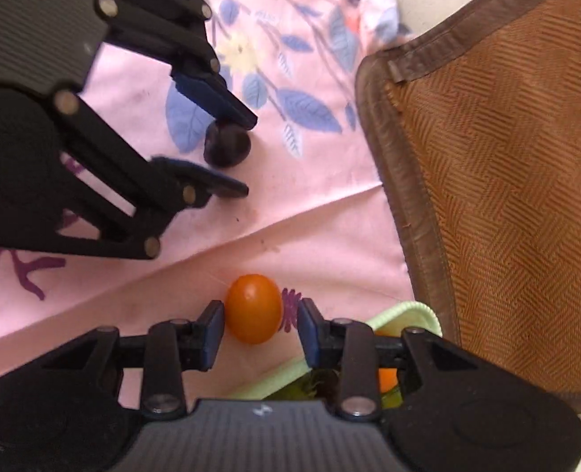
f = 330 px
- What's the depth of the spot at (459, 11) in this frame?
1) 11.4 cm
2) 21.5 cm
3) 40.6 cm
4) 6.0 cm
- 2
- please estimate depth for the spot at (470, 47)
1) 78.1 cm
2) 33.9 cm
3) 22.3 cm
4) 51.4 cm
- 3
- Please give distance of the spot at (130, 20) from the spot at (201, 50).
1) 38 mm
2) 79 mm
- 1
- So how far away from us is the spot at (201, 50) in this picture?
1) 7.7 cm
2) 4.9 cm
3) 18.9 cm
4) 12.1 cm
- 4
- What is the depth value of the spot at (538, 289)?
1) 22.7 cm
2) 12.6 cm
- 1
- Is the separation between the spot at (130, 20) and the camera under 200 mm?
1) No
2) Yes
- 2
